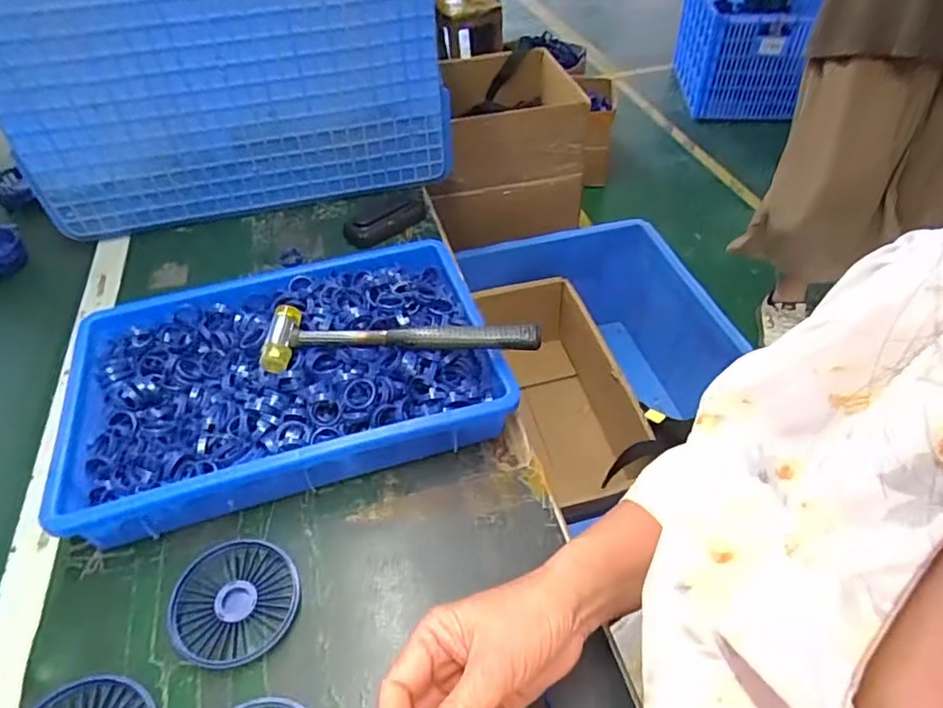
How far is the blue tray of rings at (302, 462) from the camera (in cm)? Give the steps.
Opposite edges: (40, 514), (515, 376)
Physical span ≈ 46.1 cm
Span in pixels = sqrt((515 - 40)^2 + (514 - 376)^2) = 495 px
Focal length ≈ 580 px
Distance = focal length * physical span / span in pixels = 580 * 46.1 / 495 = 54.0 cm
